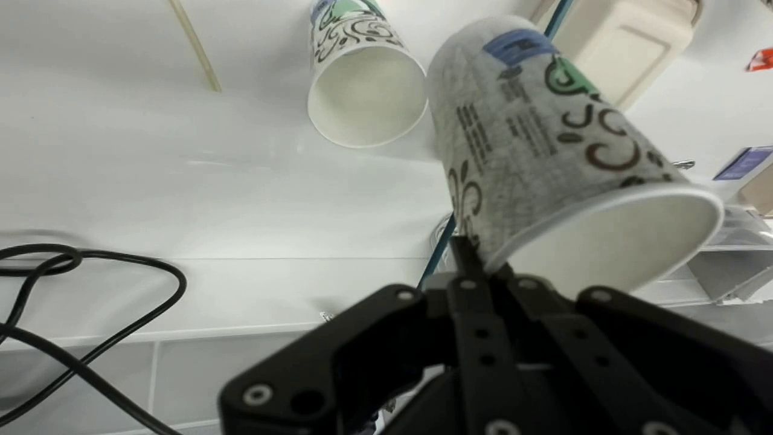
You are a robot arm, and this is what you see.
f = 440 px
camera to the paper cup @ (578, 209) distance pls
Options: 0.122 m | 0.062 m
0.122 m
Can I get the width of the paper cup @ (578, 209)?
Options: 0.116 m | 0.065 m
0.065 m
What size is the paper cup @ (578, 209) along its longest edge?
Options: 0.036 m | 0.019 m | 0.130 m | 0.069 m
0.130 m
